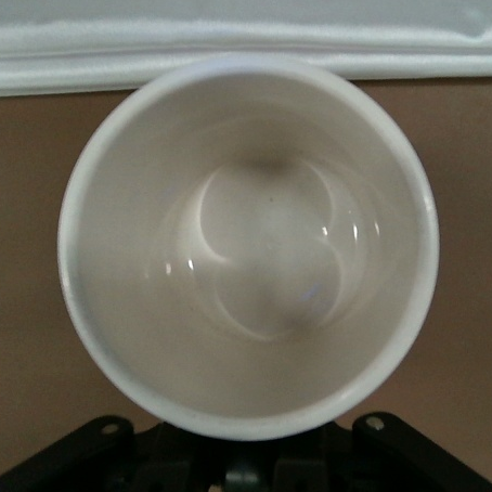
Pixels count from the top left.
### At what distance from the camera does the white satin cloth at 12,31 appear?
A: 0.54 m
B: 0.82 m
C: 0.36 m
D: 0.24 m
D

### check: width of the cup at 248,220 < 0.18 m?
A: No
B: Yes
B

